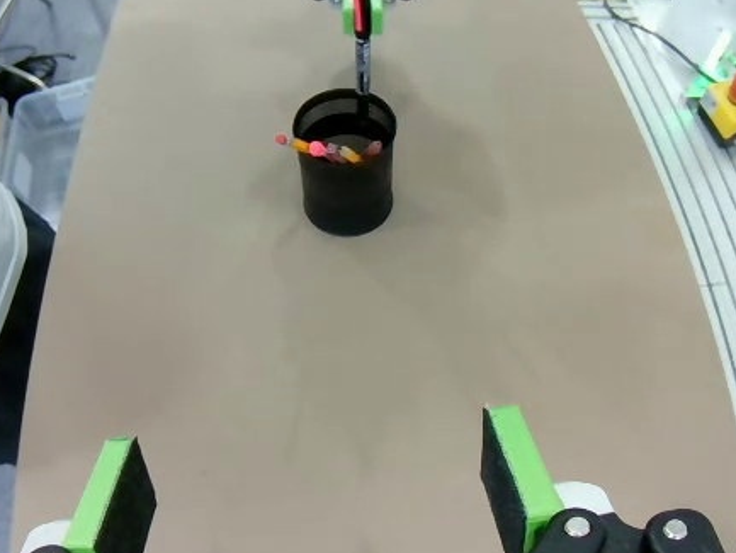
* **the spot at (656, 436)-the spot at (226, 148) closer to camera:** The spot at (656, 436)
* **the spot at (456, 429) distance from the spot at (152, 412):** 23.9 cm
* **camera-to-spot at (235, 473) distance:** 44.0 cm
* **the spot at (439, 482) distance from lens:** 43.8 cm
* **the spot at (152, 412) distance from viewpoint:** 46.1 cm
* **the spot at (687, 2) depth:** 77.3 cm
